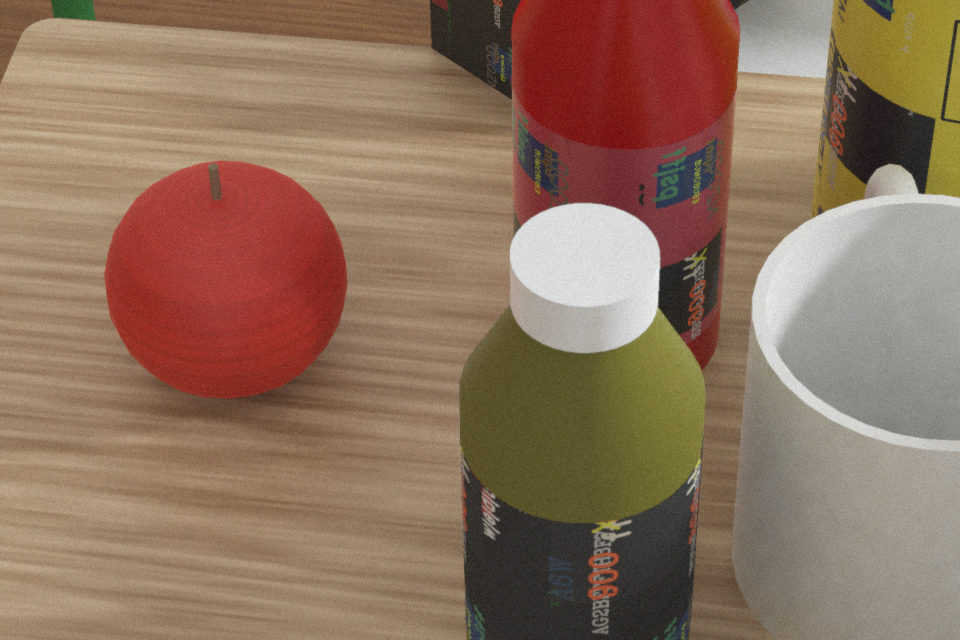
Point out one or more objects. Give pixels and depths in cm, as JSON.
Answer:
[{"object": "mug", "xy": [832, 478], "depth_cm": 55.6}]

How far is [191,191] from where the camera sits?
63.8 cm

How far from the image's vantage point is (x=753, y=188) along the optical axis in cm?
71.9

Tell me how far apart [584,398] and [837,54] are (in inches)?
6.61

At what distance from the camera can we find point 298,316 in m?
0.635

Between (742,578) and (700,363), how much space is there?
7.3 centimetres

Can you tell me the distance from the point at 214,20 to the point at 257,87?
1267 millimetres

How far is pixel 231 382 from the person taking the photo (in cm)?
64.0

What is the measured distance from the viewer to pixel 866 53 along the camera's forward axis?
2.068 ft

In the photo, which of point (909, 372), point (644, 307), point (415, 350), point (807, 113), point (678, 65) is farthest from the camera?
point (807, 113)

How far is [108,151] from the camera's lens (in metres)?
0.734

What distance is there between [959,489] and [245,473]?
19.0 cm

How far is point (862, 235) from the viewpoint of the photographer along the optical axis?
0.597 meters

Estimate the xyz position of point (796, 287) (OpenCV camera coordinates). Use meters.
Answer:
(0.073, -0.008, 0.595)

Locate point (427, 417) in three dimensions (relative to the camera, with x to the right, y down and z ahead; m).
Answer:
(-0.013, 0.025, 0.659)

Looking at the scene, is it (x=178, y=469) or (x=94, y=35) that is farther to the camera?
(x=94, y=35)

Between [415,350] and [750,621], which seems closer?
[750,621]

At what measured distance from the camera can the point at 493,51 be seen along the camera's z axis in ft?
2.430
